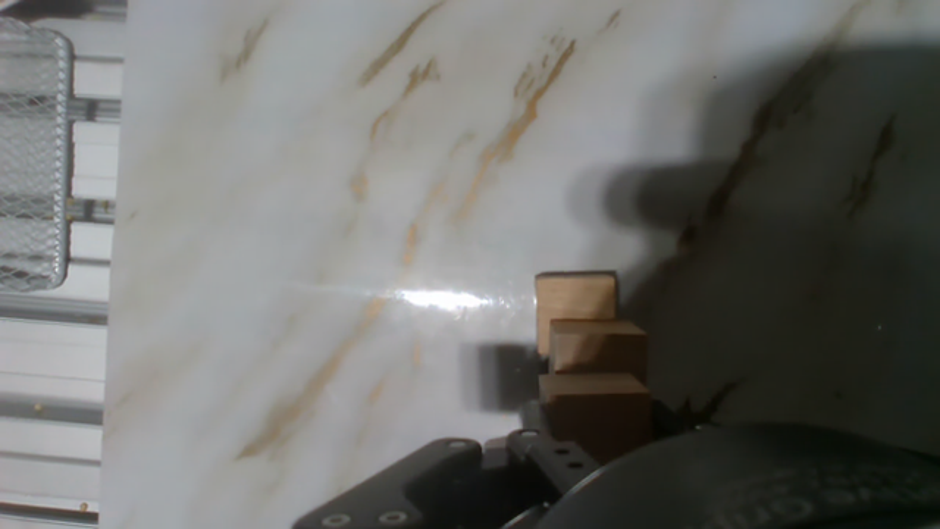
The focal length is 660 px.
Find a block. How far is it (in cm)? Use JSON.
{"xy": [576, 296], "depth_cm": 25.4}
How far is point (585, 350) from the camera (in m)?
0.20
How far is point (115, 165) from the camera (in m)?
0.29
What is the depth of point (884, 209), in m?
0.27
